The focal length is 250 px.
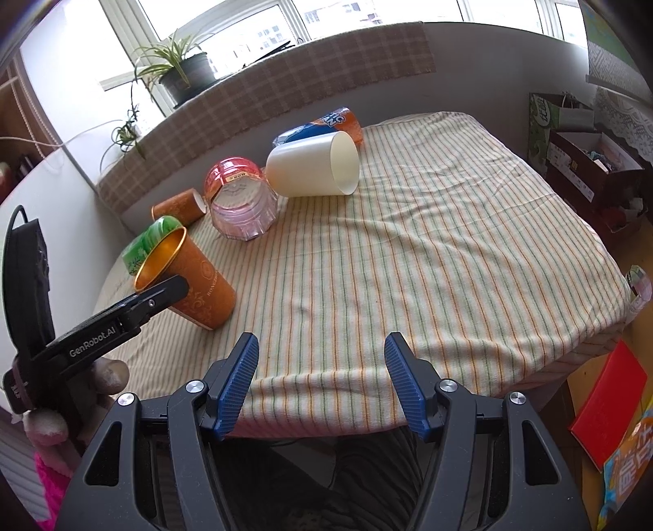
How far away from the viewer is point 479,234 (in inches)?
7.22

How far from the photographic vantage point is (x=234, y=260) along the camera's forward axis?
0.28 metres

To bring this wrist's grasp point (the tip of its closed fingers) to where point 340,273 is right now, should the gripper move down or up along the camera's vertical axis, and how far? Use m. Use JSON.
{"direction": "up", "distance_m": 0.035}

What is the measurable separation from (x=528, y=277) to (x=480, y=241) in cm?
5.3

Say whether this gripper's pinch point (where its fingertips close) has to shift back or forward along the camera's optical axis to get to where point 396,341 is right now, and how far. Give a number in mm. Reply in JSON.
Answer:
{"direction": "back", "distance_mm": 25}

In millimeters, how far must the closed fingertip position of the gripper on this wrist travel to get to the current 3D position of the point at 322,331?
59

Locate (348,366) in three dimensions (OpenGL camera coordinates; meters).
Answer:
(0.019, -0.065, -0.163)

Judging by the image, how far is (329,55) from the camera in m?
0.35

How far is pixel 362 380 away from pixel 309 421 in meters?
0.05

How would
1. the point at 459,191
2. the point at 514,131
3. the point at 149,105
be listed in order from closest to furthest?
1. the point at 459,191
2. the point at 514,131
3. the point at 149,105

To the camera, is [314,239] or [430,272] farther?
[314,239]

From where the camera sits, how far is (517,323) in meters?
0.13

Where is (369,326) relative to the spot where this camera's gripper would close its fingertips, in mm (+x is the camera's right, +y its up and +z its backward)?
(33, -3, -47)

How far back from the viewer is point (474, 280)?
16.2 centimetres

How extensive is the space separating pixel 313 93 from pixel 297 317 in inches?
17.72

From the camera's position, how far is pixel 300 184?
0.885ft

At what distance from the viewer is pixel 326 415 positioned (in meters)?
0.15

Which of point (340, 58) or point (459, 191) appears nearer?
point (459, 191)

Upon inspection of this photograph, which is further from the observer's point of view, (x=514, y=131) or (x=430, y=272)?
(x=514, y=131)

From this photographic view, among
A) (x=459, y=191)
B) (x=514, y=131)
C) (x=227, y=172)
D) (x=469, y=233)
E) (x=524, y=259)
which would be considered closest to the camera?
(x=524, y=259)

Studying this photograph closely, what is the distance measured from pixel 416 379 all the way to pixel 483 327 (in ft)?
0.32

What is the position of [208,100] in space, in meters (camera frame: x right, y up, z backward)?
(-0.237, 0.360, -0.400)

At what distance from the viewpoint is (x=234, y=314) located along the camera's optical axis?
231 mm

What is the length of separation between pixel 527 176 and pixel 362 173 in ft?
0.69

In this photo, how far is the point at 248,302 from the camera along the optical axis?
23.4cm

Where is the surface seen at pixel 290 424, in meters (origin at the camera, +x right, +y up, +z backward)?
(-0.022, -0.107, -0.153)

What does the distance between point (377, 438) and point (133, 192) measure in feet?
2.61
